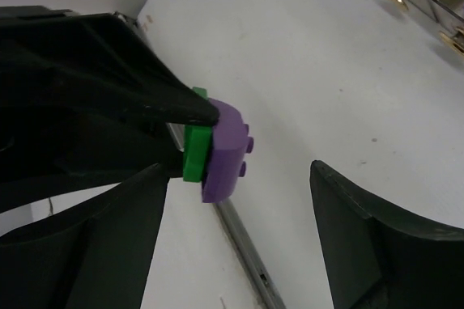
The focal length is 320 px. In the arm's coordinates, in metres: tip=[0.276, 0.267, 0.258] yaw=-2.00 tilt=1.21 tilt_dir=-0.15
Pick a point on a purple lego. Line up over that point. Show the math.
Purple lego: pixel (232, 141)
Spot straight below the gripper: (382, 187)
Error right in the picture ≈ -0.006 m
Error up in the picture ≈ 0.014 m
Picture right, in the arm's axes = (cos(yaw), sin(yaw)) = (cos(-2.00), sin(-2.00)) = (-0.416, -0.909)
Picture up, in the arm's axes = (-sin(yaw), cos(yaw)) = (0.909, -0.416)
Move = error right * picture right + error up * picture up = -0.006 * (-0.416, -0.909) + 0.014 * (0.909, -0.416) = (0.015, 0.000) m
Goal = tip + move = (0.276, 0.267) + (0.015, 0.000) = (0.291, 0.267) m
Length of the move = sqrt(0.015^2 + 0.000^2) = 0.015 m
Lined up to begin with (within 0.02 m)? 0.015 < 0.02, so yes
